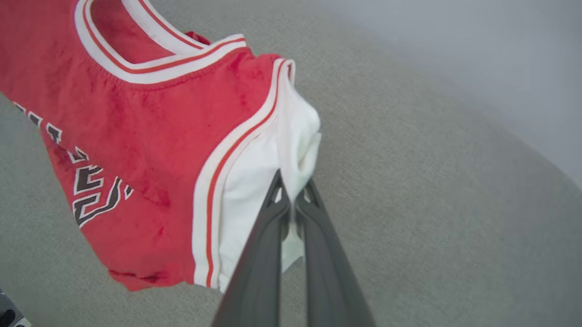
<question>Need the closer of the surface at (398, 314) and the surface at (489, 47) to the camera. Reply in plain English.</question>
<answer>The surface at (398, 314) is nearer.</answer>
<question>Quick check: how far is the surface at (388, 59) from the surface at (351, 173), in inches? Reply in plain English.</question>
<answer>Just about 7.4 in.</answer>
<question>What's the distance between the surface at (198, 22) and the surface at (104, 202), in inches? Reply in plain English.</question>
<answer>roughly 9.7 in</answer>
<question>Is the distance from the camera to the surface at (351, 173) greater than the distance to the surface at (198, 22)? (Y/N)</question>
<answer>N</answer>
<question>Please report the distance between the lens and the surface at (174, 16). Give it in inches. Reply in plain English.</question>
<answer>Maybe 11.3 in.</answer>
